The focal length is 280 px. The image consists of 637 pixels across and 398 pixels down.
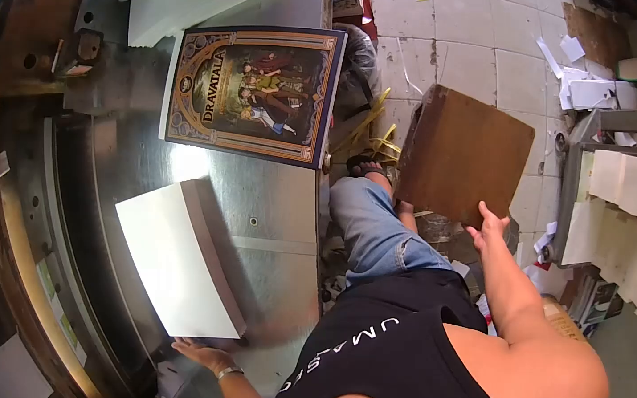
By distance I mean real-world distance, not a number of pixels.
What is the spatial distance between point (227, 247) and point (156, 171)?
20.9 centimetres

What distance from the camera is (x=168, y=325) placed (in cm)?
49.9

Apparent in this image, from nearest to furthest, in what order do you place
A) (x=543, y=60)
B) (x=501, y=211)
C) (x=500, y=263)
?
1. (x=500, y=263)
2. (x=501, y=211)
3. (x=543, y=60)

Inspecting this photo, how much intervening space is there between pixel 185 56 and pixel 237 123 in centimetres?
16.8

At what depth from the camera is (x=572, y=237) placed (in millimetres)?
821

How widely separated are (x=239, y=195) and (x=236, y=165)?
0.051 m

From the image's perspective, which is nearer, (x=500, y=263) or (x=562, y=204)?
(x=500, y=263)

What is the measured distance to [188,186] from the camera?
0.449 meters

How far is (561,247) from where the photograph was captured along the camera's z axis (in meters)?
0.874

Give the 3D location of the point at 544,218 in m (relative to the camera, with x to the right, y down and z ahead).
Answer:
(1.063, 0.098, 0.980)

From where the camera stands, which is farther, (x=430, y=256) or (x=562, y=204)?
(x=562, y=204)

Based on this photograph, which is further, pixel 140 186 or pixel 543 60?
pixel 543 60

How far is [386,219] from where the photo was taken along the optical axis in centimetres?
56.8

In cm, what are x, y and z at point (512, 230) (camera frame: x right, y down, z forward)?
(89.8, 15.4, 105.2)

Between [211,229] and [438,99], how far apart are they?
554 millimetres

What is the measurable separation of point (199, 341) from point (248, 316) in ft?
0.569

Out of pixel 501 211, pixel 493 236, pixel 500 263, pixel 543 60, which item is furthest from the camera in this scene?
pixel 543 60

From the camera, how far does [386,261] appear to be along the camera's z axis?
48.3cm

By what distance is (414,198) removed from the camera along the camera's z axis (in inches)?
24.37

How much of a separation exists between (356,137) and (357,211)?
617mm

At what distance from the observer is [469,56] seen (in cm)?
92.6

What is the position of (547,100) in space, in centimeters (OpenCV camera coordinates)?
(100.8, -44.3, 85.3)

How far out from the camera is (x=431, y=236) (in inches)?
46.08
